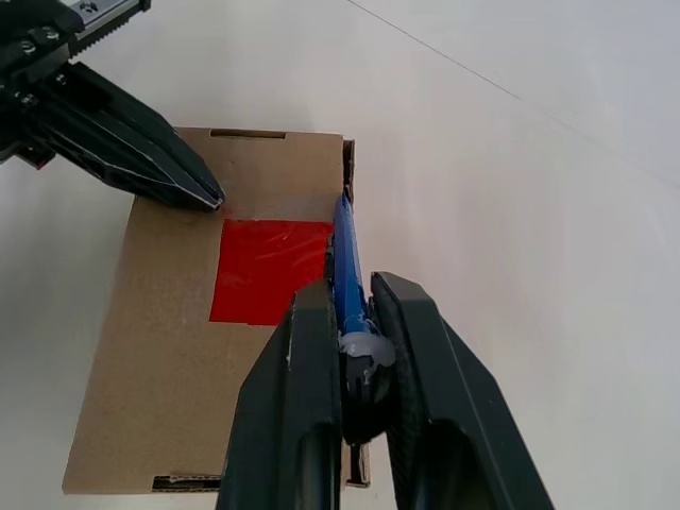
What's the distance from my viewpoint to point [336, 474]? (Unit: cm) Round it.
Approx. 6 cm.
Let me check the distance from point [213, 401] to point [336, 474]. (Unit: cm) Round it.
Approx. 8 cm.
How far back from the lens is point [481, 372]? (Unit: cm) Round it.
Approx. 6 cm.
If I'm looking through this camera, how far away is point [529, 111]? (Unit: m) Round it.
Approx. 0.29 m.
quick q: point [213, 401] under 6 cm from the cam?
No.
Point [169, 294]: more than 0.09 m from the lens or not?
Yes.
